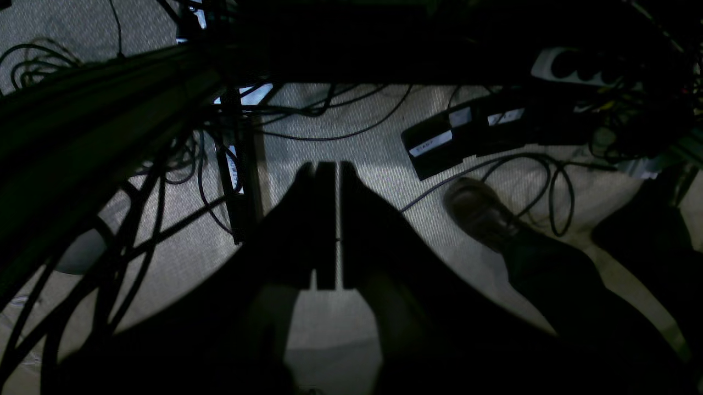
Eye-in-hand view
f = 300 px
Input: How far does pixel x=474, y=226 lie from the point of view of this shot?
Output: 476 mm
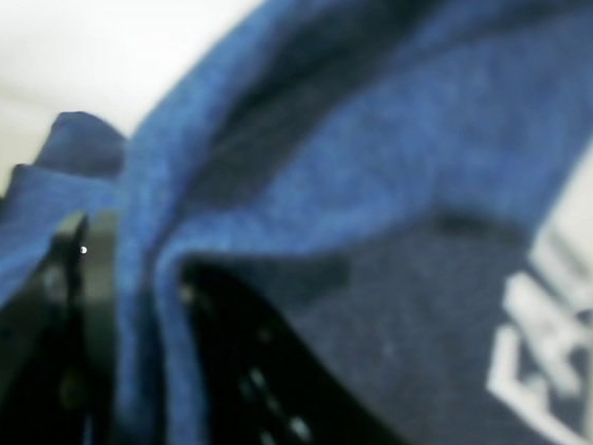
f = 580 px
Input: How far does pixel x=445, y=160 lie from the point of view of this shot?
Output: 220 mm
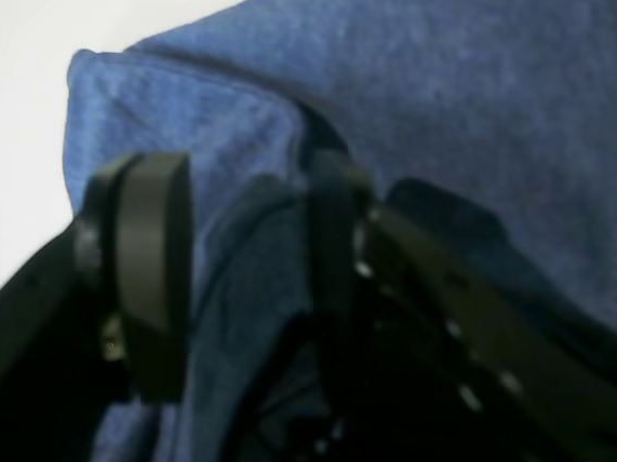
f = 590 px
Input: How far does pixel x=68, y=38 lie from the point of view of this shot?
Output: 266 mm
